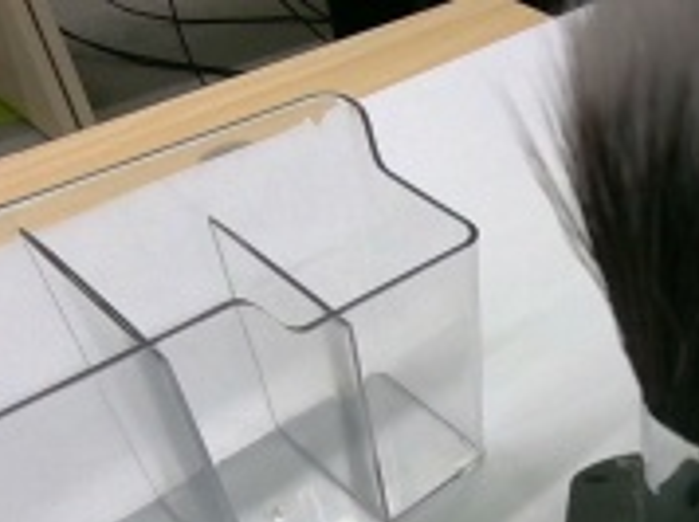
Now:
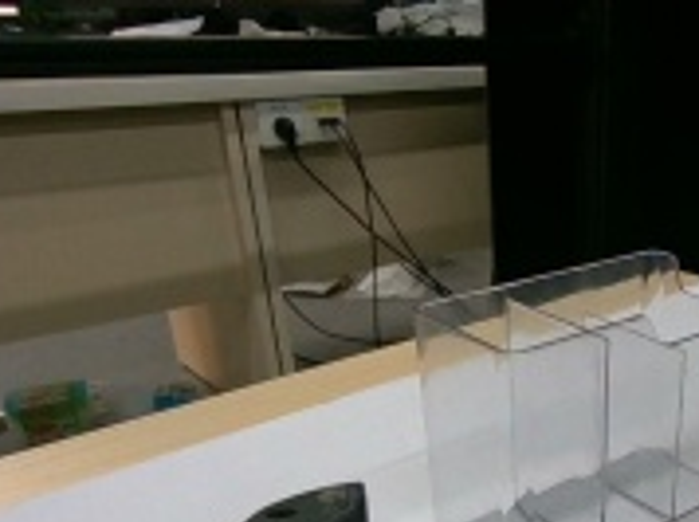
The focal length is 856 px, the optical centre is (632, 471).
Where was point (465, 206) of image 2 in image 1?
out of view
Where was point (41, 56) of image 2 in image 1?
out of view
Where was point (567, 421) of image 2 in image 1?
[117, 500]
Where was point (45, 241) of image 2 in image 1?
out of view
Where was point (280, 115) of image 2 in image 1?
out of view
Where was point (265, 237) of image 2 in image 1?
out of view
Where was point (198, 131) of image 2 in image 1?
out of view
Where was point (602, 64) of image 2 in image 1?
out of view
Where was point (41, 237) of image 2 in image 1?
out of view
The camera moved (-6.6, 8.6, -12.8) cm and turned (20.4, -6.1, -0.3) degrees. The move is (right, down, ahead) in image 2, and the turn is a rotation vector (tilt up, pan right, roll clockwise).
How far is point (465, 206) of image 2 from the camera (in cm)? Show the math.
Same point in image 1: out of view, so can't triangulate
Depth by eye ≈ 191.8 cm
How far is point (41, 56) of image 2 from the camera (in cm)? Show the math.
Same point in image 1: out of view, so can't triangulate
Depth by eye ≈ 124.3 cm
